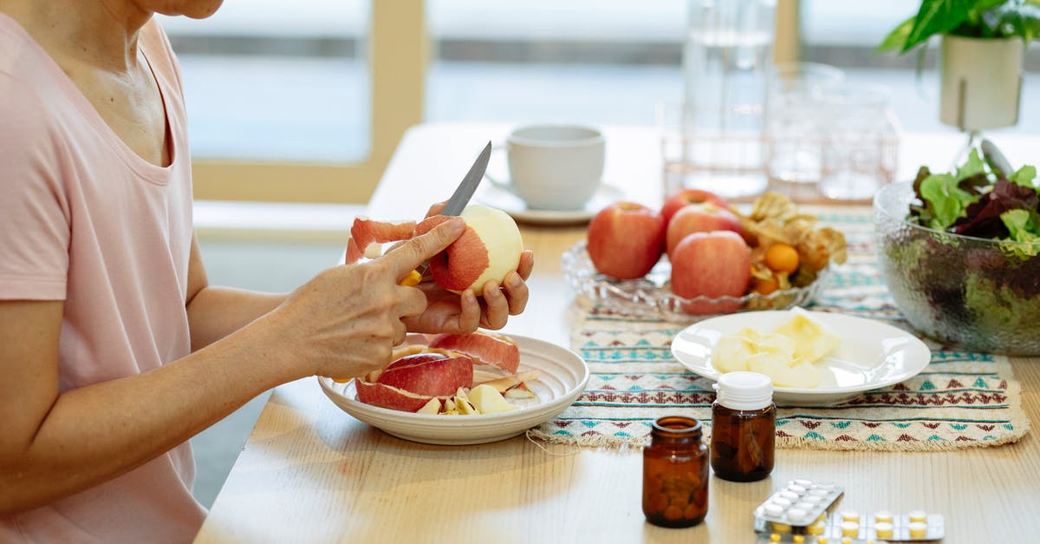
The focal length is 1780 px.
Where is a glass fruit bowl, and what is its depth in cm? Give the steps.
Position in the image: (662, 297)
Endpoints: (567, 280), (810, 301)
Size in pixels = sqrt((810 - 567)^2 + (301 - 280)^2) = 244 px
Real size: about 24.1 cm
Depth = focal length * real size / size in pixels = 1780 * 24.1 / 244 = 175.8 cm
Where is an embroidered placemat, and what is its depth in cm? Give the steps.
Position in the image: (849, 425)
Endpoints: (534, 429), (1016, 383)
Size in pixels = sqrt((1016 - 534)^2 + (429 - 383)^2) = 484 px
Real size: about 41.3 cm
Depth = focal length * real size / size in pixels = 1780 * 41.3 / 484 = 151.9 cm
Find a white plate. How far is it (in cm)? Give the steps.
Position in the image: (480, 426)
Endpoints: (337, 405), (587, 383)
Size in pixels = sqrt((587 - 337)^2 + (405 - 383)^2) = 251 px
Real size: about 19.9 cm
Depth = focal length * real size / size in pixels = 1780 * 19.9 / 251 = 141.1 cm
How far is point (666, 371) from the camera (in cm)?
157.5
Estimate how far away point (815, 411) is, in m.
1.487
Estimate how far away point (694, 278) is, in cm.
171.2
